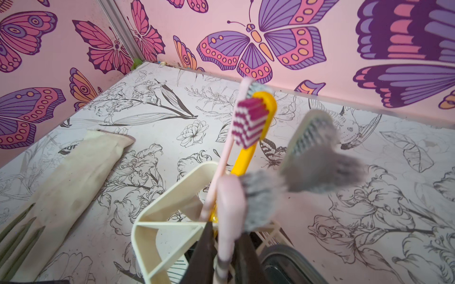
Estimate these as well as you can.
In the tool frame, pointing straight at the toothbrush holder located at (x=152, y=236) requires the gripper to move down.
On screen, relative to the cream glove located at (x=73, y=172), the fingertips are lower.
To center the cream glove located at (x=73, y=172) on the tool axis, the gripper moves 11.0 inches left and 3.7 inches down.
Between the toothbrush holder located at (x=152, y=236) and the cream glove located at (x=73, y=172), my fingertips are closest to the toothbrush holder.
